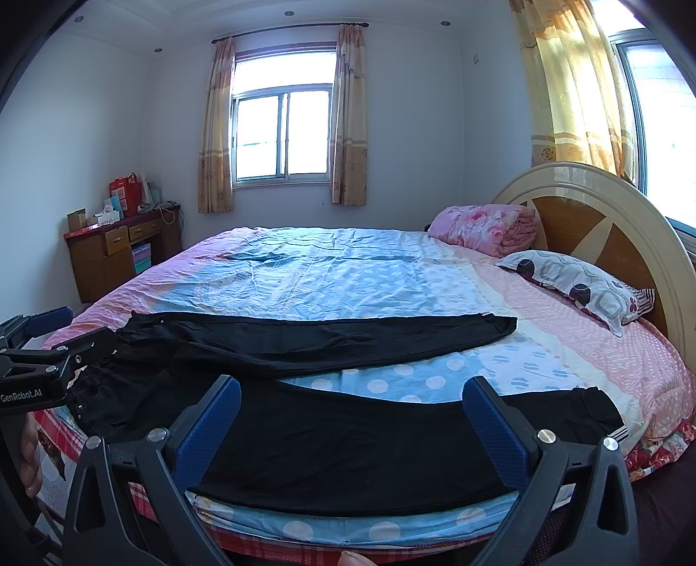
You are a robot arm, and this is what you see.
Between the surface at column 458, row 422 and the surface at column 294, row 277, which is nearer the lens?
The surface at column 458, row 422.

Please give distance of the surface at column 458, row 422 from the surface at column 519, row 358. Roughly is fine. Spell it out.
Twenty centimetres.

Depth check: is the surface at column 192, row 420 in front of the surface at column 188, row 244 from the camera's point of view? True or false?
True.

